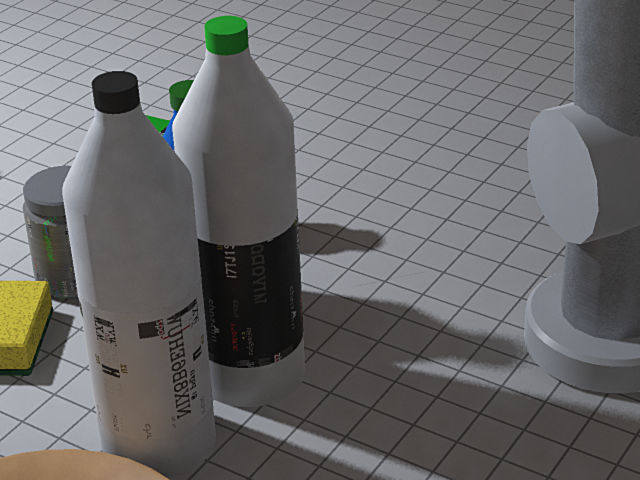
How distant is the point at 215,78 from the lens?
3.314 ft

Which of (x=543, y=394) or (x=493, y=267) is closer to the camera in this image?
(x=543, y=394)

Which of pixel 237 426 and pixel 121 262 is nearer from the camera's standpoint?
pixel 121 262

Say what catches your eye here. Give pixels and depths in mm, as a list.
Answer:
- bottle (244,220): 1046 mm

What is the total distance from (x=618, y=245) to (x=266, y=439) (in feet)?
1.005

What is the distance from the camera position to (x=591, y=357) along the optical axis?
3.706 feet

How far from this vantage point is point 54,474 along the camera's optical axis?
1.065 meters

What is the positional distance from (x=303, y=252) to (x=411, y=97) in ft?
1.011

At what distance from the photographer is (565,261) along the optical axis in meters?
1.155

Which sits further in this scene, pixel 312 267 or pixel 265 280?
pixel 312 267

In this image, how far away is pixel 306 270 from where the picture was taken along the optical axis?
4.254ft

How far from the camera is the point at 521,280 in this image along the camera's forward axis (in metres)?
1.274

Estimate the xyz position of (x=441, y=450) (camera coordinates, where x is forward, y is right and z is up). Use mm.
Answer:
(1097, 92, -159)

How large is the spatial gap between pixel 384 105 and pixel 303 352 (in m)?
0.453

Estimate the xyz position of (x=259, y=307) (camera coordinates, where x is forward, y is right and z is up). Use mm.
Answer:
(1092, -46, -51)

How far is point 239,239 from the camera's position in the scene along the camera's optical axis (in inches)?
41.52

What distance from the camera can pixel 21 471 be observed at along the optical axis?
1065 mm

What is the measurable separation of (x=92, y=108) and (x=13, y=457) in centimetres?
57.2
